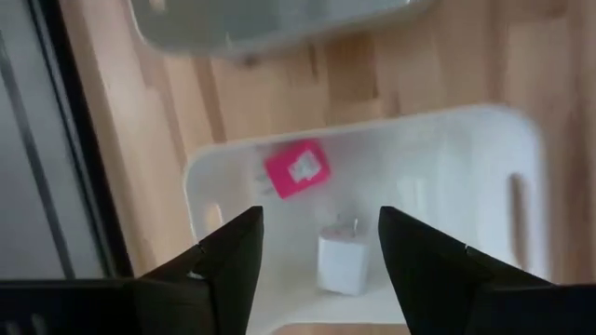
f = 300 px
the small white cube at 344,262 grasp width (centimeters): 3.9
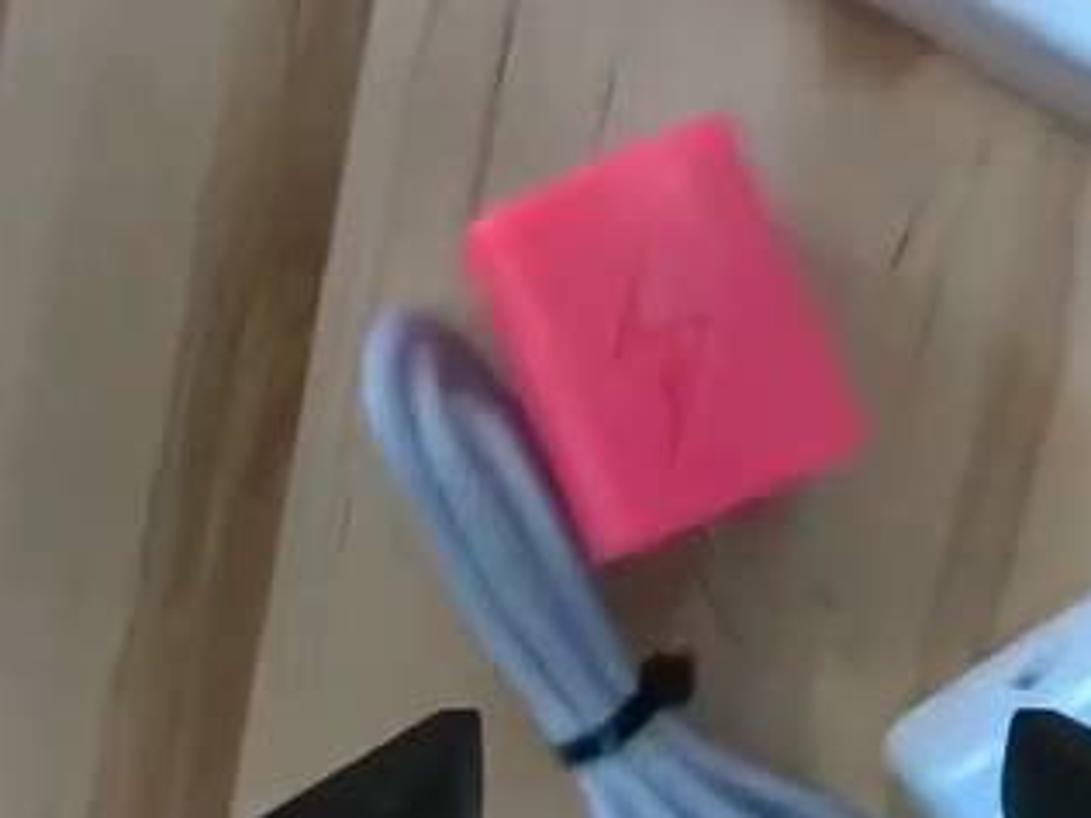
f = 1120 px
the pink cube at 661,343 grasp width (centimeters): 3.2
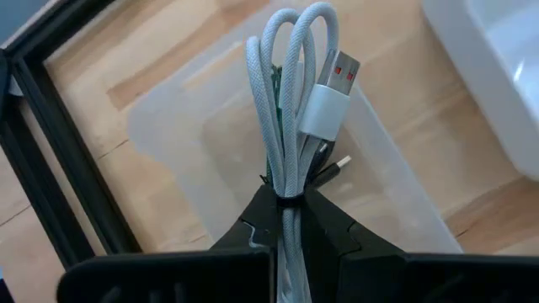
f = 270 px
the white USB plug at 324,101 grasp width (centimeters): 1.4
